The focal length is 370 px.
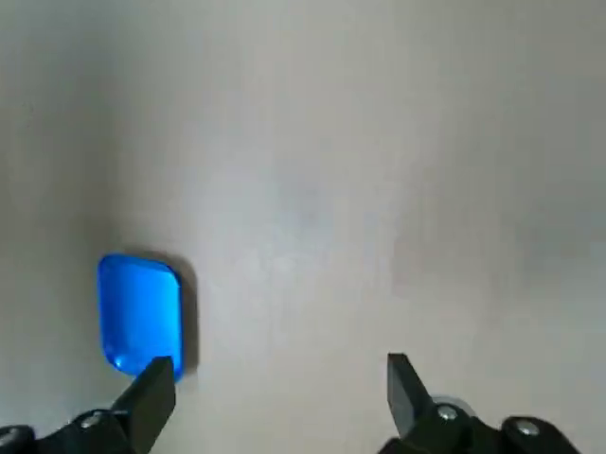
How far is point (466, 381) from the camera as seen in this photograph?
230 mm

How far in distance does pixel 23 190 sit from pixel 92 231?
0.096 meters

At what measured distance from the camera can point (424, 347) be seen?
0.236m

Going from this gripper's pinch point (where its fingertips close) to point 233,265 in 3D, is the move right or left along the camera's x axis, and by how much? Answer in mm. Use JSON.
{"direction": "left", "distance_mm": 45}

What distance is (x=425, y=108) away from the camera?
21.2cm

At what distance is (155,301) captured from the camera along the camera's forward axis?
0.985 ft

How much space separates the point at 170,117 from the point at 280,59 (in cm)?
9.9

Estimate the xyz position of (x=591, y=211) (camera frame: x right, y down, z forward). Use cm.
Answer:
(15.1, -0.9, 19.1)

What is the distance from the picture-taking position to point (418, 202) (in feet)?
0.731

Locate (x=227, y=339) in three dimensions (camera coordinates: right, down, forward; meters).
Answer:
(-0.061, 0.088, 0.293)

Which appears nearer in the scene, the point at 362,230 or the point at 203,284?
the point at 362,230

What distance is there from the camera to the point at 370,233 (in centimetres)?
23.7

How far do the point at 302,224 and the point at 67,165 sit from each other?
0.763 ft

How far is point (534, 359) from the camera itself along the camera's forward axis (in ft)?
0.699

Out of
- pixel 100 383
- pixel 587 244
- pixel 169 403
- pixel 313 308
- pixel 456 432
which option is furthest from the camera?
pixel 100 383

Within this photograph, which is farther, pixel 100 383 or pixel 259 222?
pixel 100 383

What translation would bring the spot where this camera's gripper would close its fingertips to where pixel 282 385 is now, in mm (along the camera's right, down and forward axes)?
(-8, 66, 125)

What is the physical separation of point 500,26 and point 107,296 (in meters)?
0.345

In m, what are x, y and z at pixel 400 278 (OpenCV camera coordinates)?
(0.061, 0.032, 0.235)

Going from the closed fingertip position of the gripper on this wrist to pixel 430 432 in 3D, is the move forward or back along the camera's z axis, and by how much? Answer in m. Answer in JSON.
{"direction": "back", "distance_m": 0.067}

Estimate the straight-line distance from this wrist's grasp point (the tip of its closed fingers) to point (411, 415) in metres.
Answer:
0.064

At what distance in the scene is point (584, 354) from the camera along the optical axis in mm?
203

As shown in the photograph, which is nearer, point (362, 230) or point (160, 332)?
point (362, 230)

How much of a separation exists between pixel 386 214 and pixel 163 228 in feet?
0.593

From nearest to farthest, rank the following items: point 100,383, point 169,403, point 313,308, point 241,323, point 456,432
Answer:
point 456,432 → point 169,403 → point 313,308 → point 241,323 → point 100,383

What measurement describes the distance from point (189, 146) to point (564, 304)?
0.869ft

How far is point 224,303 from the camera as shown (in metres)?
0.288
